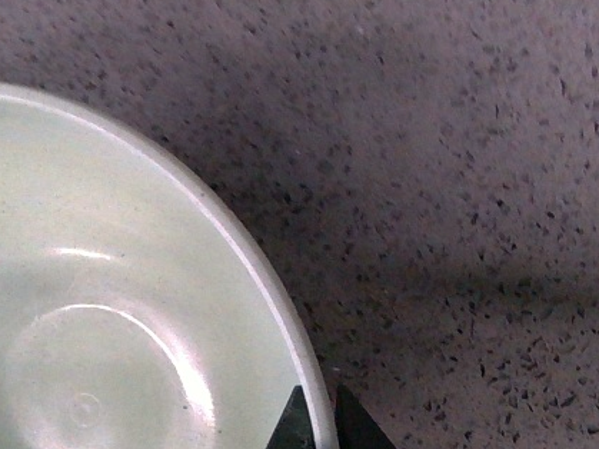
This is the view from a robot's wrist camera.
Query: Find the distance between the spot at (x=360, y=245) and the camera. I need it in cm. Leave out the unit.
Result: 15.5
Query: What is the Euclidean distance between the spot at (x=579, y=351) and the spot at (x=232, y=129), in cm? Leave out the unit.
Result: 10.9
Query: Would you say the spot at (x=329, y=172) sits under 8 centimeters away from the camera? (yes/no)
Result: no
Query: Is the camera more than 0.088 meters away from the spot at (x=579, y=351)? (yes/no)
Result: yes
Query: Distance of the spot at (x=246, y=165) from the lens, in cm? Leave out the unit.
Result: 16.4
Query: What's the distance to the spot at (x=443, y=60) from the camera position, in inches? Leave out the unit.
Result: 6.3
